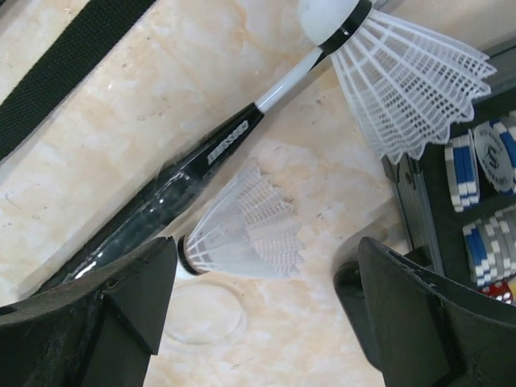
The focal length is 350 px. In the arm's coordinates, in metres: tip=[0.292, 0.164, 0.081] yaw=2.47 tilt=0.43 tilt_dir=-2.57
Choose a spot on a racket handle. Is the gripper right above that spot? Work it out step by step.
Racket handle: pixel (206, 153)
Where the gripper would land: (249, 180)
Gap right in the image ≈ -0.023 m
Gap up in the image ≈ 0.025 m
Image right, in the arm's axes = (cos(yaw), sin(yaw)) = (cos(2.47), sin(2.47)) = (-0.783, 0.622)
Image up, in the arm's axes = (-sin(yaw), cos(yaw)) = (-0.622, -0.783)
Move = gap right * image right + gap up * image up = -0.023 * (-0.783, 0.622) + 0.025 * (-0.622, -0.783) = (0.002, -0.034) m
Goal = tip + move = (0.292, 0.164) + (0.002, -0.034) = (0.294, 0.130) m
Length of the move = sqrt(0.002^2 + (-0.034)^2) = 0.034 m
Lined up (within 0.02 m)? 0.034 >= 0.02, so no
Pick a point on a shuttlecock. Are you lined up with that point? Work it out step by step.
Shuttlecock: pixel (245, 234)
Where the gripper would land: (249, 180)
Gap right in the image ≈ -0.004 m
Gap up in the image ≈ -0.037 m
Image right, in the arm's axes = (cos(yaw), sin(yaw)) = (cos(2.47), sin(2.47)) = (-0.783, 0.622)
Image up, in the arm's axes = (-sin(yaw), cos(yaw)) = (-0.622, -0.783)
Move = gap right * image right + gap up * image up = -0.004 * (-0.783, 0.622) + (-0.037) * (-0.622, -0.783) = (0.026, 0.026) m
Goal = tip + move = (0.292, 0.164) + (0.026, 0.026) = (0.318, 0.190) m
Length of the move = sqrt(0.026^2 + 0.026^2) = 0.037 m
Lined up (within 0.02 m)? 0.037 >= 0.02, so no
